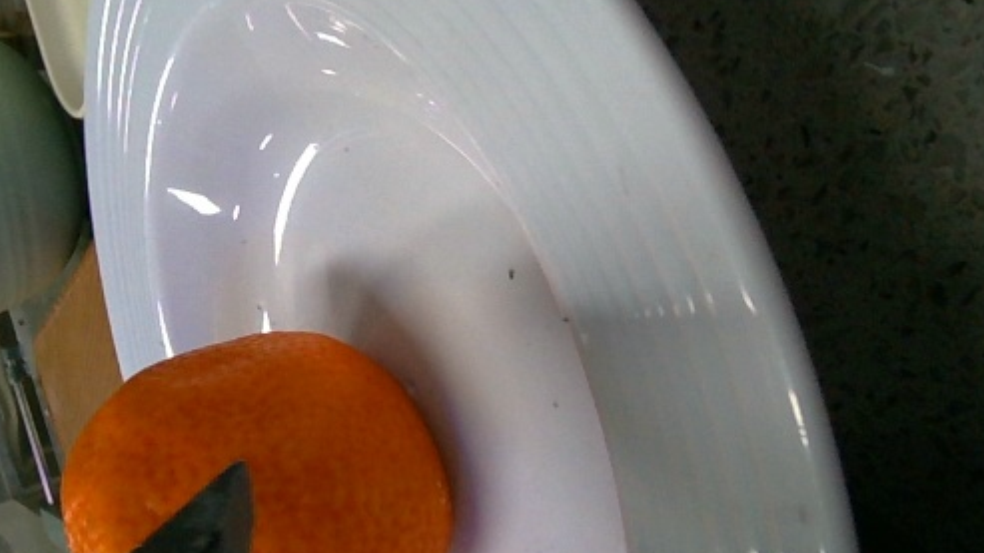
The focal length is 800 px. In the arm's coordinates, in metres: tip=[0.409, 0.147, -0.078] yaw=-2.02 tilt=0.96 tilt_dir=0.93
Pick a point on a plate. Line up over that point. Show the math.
Plate: at (388, 122)
Where the gripper would land: (637, 423)
Error right in the image ≈ -0.055 m
Error up in the image ≈ 0.036 m
Image right, in the arm's axes = (cos(yaw), sin(yaw)) = (cos(-2.02), sin(-2.02)) = (-0.434, -0.901)
Image up, in the arm's axes = (-sin(yaw), cos(yaw)) = (0.901, -0.434)
Move = error right × image right + error up × image up = -0.055 × (-0.434, -0.901) + 0.036 × (0.901, -0.434) = (0.056, 0.034) m
New position = tip + move = (0.409, 0.147) + (0.056, 0.034) = (0.465, 0.181) m
Distance to move = √(0.056² + 0.034²) = 0.066 m
Lined up before moving (within 0.02 m)? 0.066 ≥ 0.02, so no
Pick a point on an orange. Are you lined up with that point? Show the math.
Orange: at (354, 518)
Where the gripper would land: (637, 423)
Error right in the image ≈ -0.033 m
Error up in the image ≈ -0.026 m
Image right, in the arm's axes = (cos(yaw), sin(yaw)) = (cos(-2.02), sin(-2.02)) = (-0.434, -0.901)
Image up, in the arm's axes = (-sin(yaw), cos(yaw)) = (0.901, -0.434)
Move = error right × image right + error up × image up = -0.033 × (-0.434, -0.901) + (-0.026) × (0.901, -0.434) = (-0.009, 0.041) m
New position = tip + move = (0.409, 0.147) + (-0.009, 0.041) = (0.400, 0.188) m
Distance to move = √((-0.009)² + 0.041²) = 0.042 m
Lined up (within 0.02 m)? 0.042 ≥ 0.02, so no
